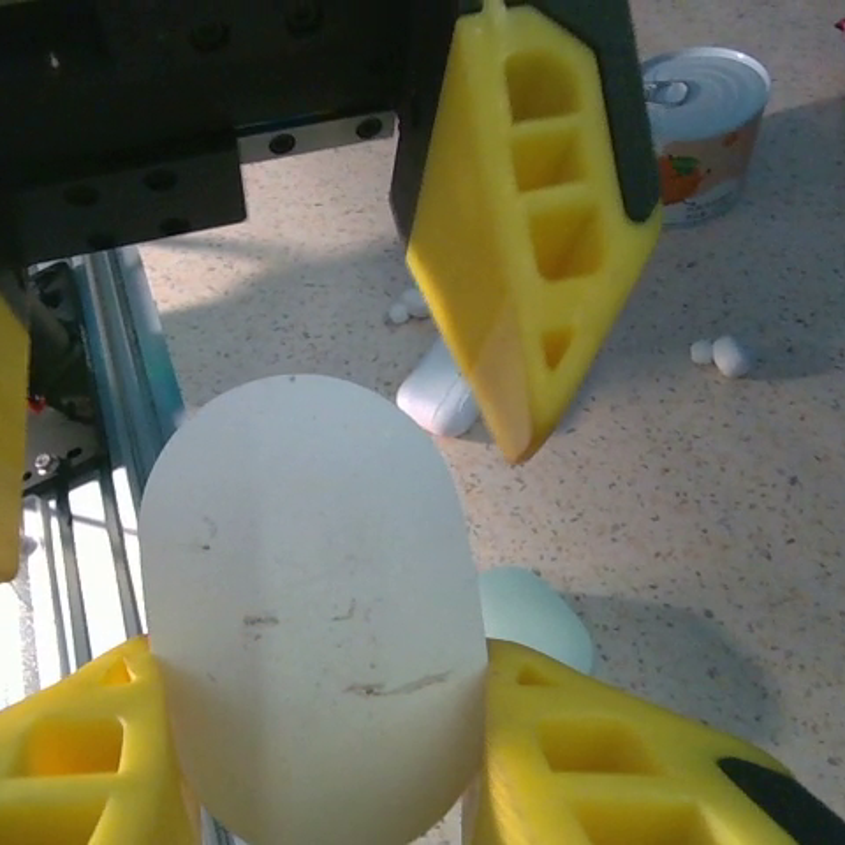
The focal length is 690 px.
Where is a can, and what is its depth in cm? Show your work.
Location: (705, 92)
Edge pixels: (701, 48), (726, 212)
Size in pixels = √((726 - 701)² + (212 - 48)²) = 166 px
Physical size ≈ 9.0 cm
Distance from the camera = focal length · physical size / size in pixels = 690 · 9.0 / 166 = 37.4 cm
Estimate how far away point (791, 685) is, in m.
0.265
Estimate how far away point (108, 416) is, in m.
0.441
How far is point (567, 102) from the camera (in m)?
0.099
